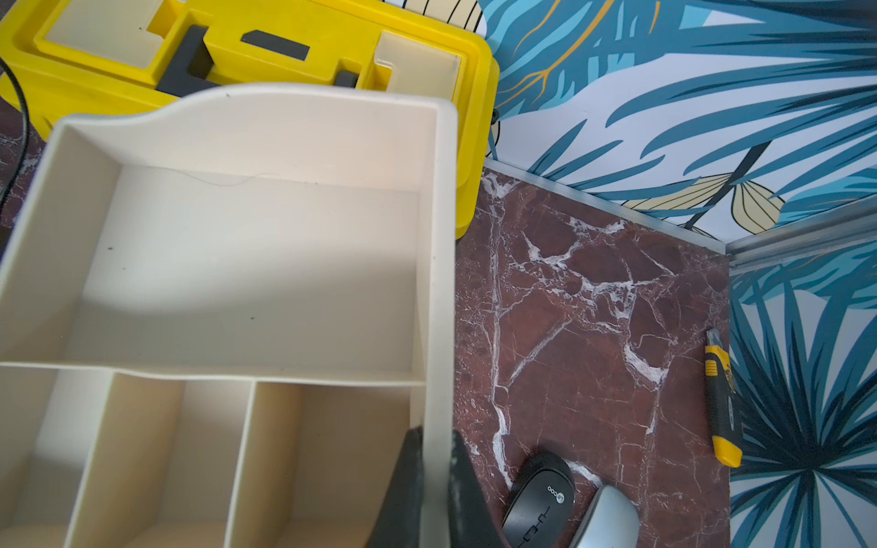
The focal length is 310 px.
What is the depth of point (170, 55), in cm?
22.5
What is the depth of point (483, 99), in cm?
25.1
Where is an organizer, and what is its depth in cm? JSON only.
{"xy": [226, 272], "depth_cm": 14.4}
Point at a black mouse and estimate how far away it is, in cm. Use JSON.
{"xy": [543, 489], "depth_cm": 33.1}
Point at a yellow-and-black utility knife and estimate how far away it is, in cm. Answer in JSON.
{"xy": [726, 425], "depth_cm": 38.7}
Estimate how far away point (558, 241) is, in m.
0.439
